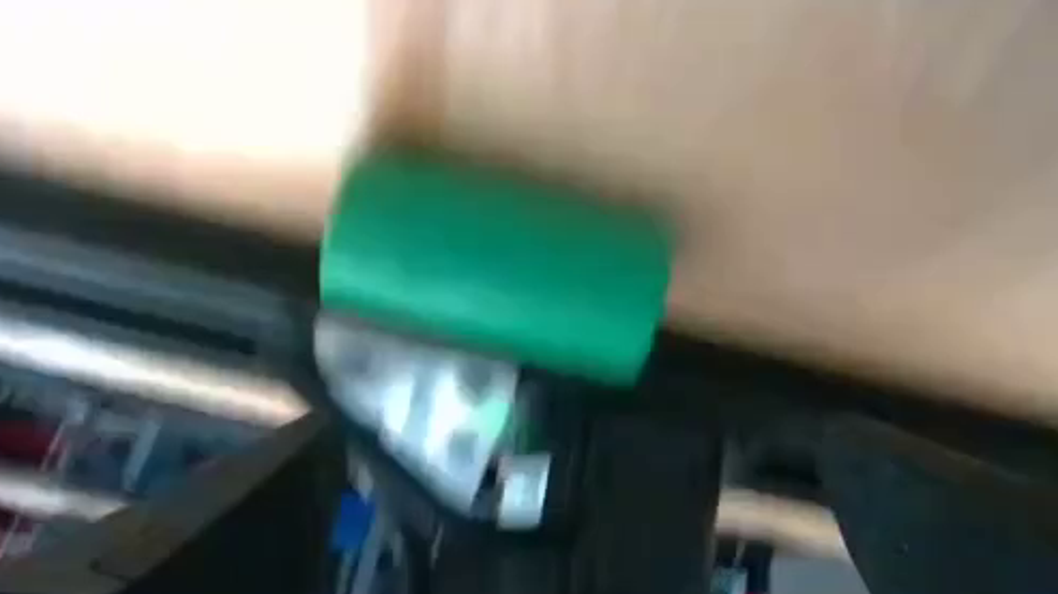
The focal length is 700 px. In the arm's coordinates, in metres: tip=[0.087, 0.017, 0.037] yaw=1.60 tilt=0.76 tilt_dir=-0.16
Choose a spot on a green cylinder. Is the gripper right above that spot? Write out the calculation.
Green cylinder: at (494, 262)
Spot straight below the gripper: (608, 265)
Gap right in the image ≈ -0.020 m
Gap up in the image ≈ 0.002 m
Image right, in the arm's axes = (cos(yaw), sin(yaw)) = (cos(1.60), sin(1.60)) = (-0.029, 1.000)
Image up, in the arm's axes = (-sin(yaw), cos(yaw)) = (-1.000, -0.029)
Move = gap right × image right + gap up × image up = -0.020 × (-0.029, 1.000) + 0.002 × (-1.000, -0.029) = (-0.001, -0.020) m
Target = tip + move = (0.087, 0.017) + (-0.001, -0.020) = (0.086, -0.003) m
Length of the move = √((-0.001)² + (-0.020)²) = 0.02002 m
Lined up (within 0.02 m)? 0.02002 ≥ 0.02, so no
